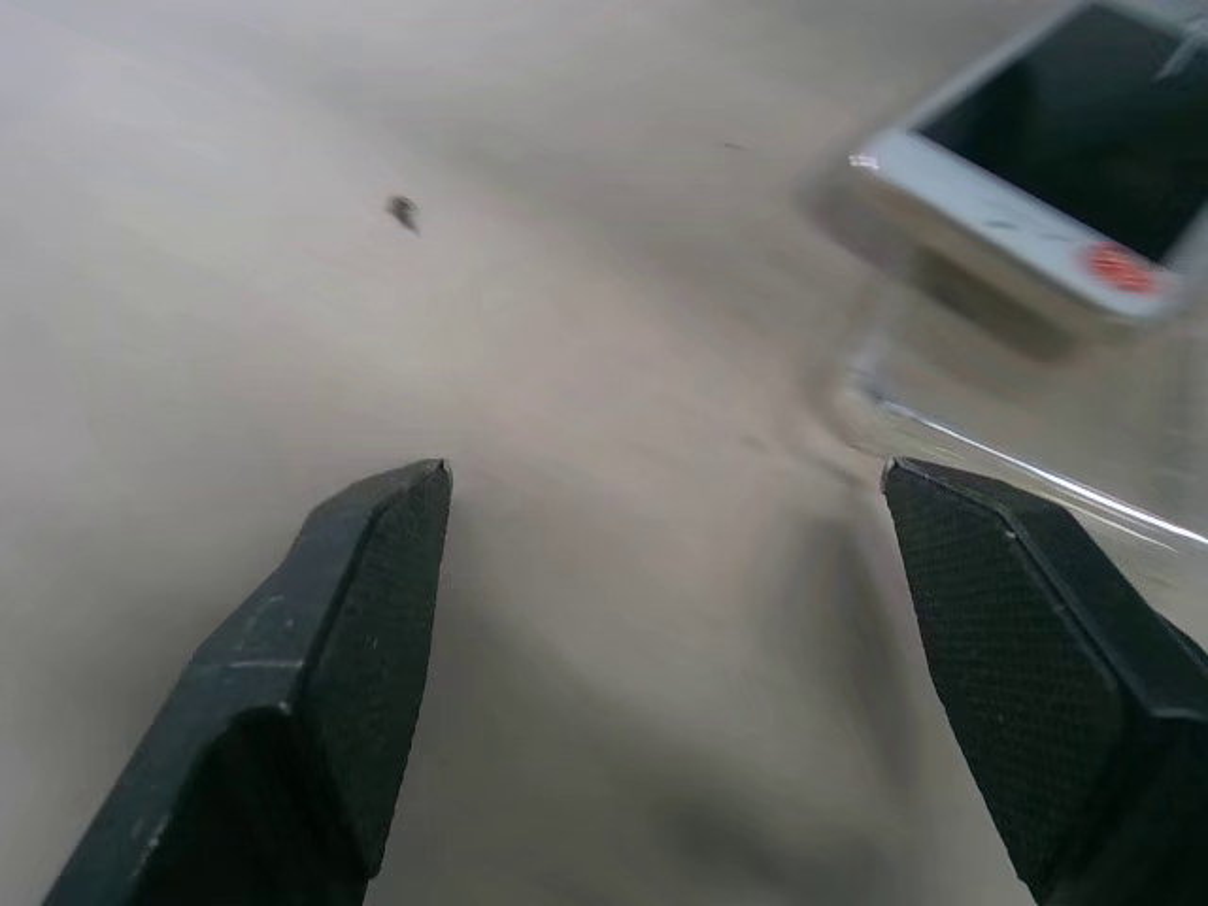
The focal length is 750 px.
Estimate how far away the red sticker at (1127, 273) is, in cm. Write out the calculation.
True span ≈ 1.2 cm
Edge pixels: (1091, 249), (1154, 291)
Span in the image = √((1154 - 1091)² + (291 - 249)²) = 76 px
Distance = focal length × true span / span in the image = 750 × 1.2 / 76 = 11.8 cm
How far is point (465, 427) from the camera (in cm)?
11.3
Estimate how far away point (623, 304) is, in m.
0.131
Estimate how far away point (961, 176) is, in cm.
13.0
